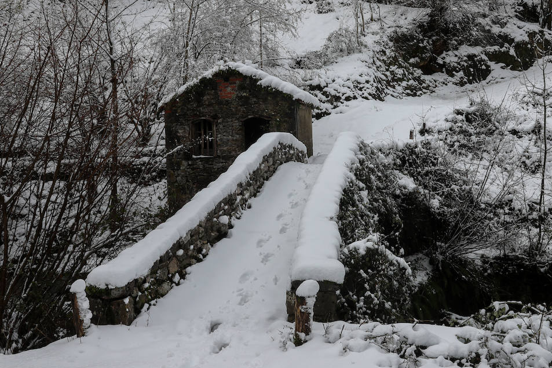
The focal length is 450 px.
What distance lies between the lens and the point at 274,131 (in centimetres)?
1308

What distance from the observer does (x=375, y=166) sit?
10472 mm

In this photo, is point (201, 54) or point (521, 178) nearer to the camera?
point (521, 178)

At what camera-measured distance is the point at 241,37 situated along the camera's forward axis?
1714 centimetres

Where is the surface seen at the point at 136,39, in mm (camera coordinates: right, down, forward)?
(-4284, -4439, 13735)

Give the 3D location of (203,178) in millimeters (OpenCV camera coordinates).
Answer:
(-2123, -167, 13232)

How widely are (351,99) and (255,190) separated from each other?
11724mm

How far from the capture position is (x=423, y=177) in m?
12.1

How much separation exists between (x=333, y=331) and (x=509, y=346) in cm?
145

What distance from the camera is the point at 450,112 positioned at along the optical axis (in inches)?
601

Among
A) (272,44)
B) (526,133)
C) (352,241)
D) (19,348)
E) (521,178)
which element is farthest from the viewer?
(272,44)

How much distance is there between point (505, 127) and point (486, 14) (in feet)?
38.5

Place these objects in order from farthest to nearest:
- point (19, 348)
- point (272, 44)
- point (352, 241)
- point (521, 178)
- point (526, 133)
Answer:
point (272, 44)
point (526, 133)
point (521, 178)
point (352, 241)
point (19, 348)

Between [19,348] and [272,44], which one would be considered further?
[272,44]

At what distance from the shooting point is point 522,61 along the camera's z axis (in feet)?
71.3

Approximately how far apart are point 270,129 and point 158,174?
19.7 feet

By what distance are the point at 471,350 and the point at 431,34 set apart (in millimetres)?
22170

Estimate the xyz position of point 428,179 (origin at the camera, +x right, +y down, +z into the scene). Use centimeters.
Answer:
(405, -12, 1191)

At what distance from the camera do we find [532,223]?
11294 millimetres

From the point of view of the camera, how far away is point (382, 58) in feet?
69.7

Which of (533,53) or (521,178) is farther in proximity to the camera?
(533,53)

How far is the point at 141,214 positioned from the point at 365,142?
20.3 ft

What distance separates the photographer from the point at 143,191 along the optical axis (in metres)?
16.0
